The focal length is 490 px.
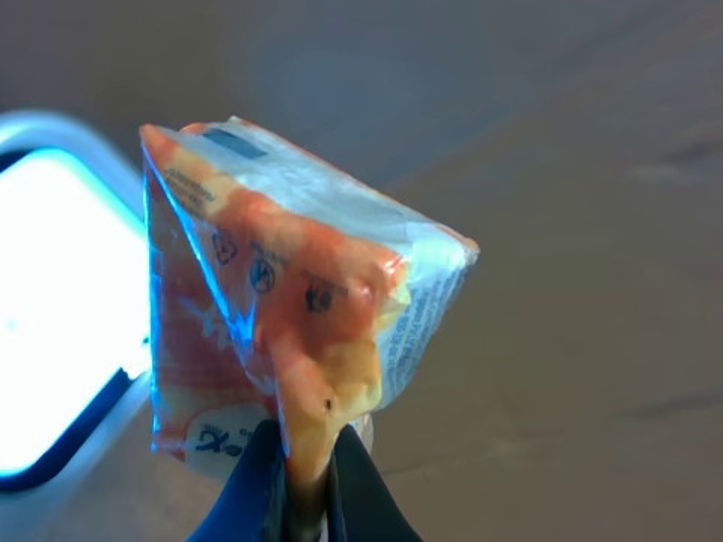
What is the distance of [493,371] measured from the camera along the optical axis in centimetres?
22.7

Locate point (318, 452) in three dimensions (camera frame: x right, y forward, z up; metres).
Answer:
(-0.007, 0.075, -0.028)

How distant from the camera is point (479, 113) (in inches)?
6.63

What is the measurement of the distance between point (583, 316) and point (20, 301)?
0.19 metres

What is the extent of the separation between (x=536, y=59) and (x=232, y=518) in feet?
0.50

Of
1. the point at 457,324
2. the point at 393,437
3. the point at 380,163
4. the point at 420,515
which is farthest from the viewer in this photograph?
the point at 420,515

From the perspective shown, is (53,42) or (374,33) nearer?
(374,33)

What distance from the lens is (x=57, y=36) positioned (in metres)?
0.20

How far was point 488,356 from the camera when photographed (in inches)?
8.79

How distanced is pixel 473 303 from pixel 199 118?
0.14 m

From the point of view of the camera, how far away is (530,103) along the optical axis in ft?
0.53

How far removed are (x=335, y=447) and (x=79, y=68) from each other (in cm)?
20.5

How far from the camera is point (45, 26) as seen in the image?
195mm

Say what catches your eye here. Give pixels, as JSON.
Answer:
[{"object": "orange packet", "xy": [279, 301]}]

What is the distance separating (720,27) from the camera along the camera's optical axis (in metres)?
0.14

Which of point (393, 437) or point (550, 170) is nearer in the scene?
point (550, 170)

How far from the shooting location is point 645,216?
0.558 ft

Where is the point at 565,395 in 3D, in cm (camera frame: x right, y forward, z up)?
(8.9, 22.3, -5.5)
